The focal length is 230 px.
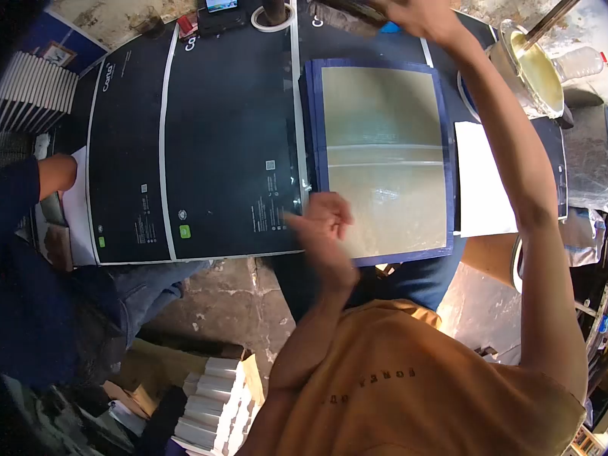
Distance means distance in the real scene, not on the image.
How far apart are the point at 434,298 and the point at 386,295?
125mm

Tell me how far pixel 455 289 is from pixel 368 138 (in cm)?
150.5

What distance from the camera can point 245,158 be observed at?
39.7 centimetres

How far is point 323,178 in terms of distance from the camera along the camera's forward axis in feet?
1.031

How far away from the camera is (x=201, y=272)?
51.57 inches

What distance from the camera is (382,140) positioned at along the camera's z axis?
299 millimetres

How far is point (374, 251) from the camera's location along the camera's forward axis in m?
0.321

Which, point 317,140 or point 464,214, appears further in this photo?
point 464,214

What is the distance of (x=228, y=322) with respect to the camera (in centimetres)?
137.7

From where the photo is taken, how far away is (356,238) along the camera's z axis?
31.9 centimetres

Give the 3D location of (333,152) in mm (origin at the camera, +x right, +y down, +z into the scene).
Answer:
(39, -105, 309)

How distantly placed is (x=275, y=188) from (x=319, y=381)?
31.9 cm

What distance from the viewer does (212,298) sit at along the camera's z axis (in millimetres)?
1350

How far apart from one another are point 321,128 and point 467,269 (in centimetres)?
153.6

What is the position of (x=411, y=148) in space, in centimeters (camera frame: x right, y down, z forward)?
(15.5, -11.7, 29.9)

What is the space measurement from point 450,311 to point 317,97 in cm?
166.4

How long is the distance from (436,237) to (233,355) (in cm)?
159.0

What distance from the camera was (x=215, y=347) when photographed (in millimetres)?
1425

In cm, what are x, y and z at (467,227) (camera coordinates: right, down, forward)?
(33.7, -0.1, 39.7)
